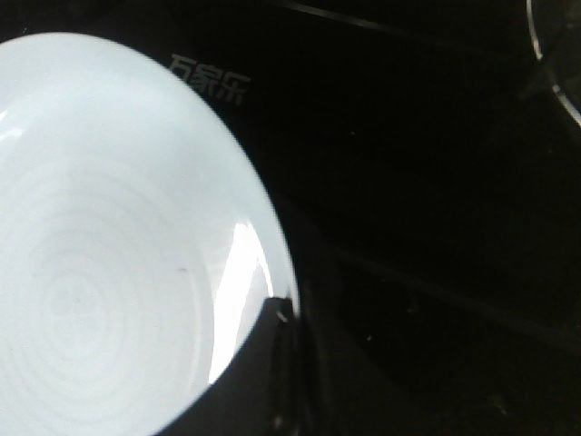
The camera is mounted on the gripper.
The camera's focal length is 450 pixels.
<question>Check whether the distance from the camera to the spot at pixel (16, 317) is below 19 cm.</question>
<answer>Yes.</answer>
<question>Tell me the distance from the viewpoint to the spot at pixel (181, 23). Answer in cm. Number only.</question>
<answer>23.0</answer>
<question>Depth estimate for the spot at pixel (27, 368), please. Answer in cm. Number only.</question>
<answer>14.8</answer>
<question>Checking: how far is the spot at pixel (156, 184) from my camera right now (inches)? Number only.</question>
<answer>5.5</answer>
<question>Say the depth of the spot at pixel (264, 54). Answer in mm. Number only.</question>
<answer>217</answer>
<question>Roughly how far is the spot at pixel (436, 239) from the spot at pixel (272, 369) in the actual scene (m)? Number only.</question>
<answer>0.127</answer>
